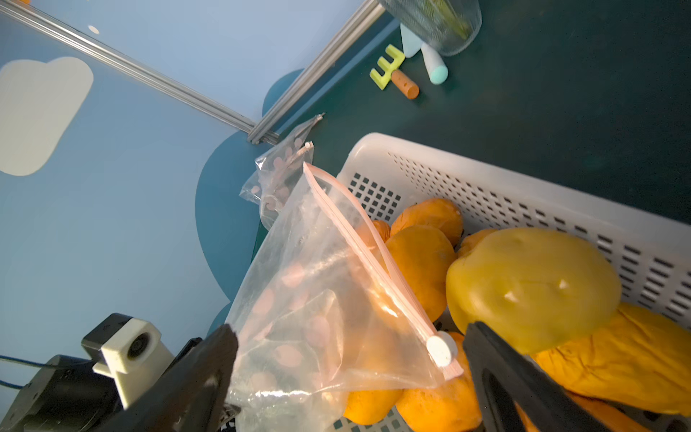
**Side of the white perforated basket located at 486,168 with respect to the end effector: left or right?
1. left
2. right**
2.

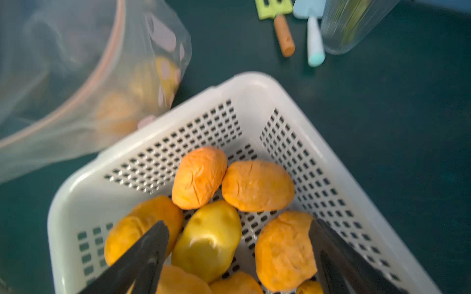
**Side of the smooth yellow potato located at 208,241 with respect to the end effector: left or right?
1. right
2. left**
2.

